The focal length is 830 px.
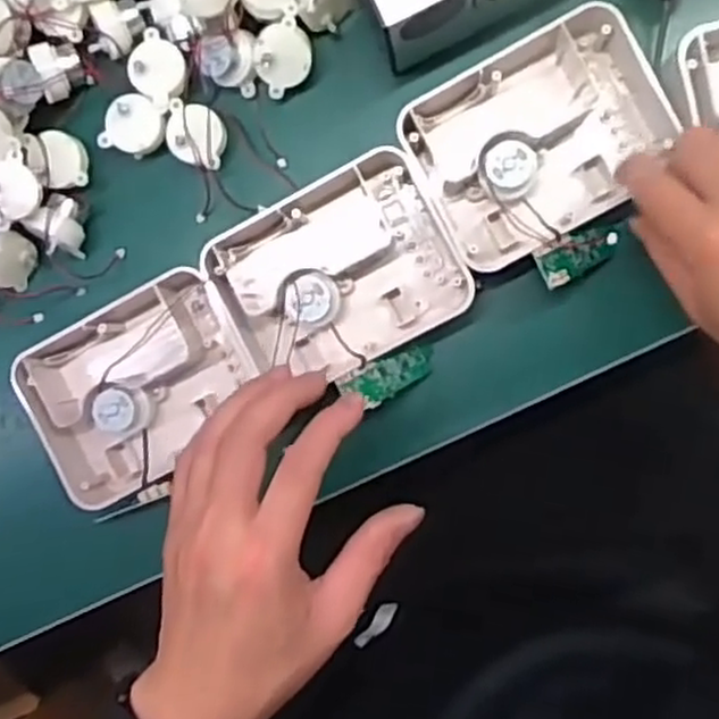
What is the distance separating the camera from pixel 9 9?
1.483 ft

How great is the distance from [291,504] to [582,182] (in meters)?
0.251

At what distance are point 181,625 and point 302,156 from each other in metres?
0.265

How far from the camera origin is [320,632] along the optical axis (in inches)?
14.45

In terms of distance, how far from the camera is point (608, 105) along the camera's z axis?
18.15 inches

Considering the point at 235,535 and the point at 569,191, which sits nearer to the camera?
the point at 235,535

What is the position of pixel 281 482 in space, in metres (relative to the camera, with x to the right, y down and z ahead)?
(-0.034, 0.052, 0.356)

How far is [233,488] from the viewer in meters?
0.359

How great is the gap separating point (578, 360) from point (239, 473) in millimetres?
231

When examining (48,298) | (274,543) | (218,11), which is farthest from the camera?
(48,298)

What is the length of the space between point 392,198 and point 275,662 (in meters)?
0.259

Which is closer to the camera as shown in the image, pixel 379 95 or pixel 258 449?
pixel 258 449

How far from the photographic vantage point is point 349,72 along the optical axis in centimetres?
48.1

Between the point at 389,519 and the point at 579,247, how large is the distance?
0.591ft

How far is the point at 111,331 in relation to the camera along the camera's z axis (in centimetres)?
48.3

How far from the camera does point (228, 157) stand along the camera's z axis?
492 mm

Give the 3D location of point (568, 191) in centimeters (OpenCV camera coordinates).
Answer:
(11.7, -9.4, 47.1)

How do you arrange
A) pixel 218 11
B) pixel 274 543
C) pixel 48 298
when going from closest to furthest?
pixel 274 543
pixel 218 11
pixel 48 298

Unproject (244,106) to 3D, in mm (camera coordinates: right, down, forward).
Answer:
(-68, -149, 490)

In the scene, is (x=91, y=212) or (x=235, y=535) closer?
(x=235, y=535)

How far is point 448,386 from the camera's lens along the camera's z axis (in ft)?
1.607

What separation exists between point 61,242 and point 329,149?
0.165 meters

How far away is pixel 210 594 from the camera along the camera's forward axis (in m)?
0.353
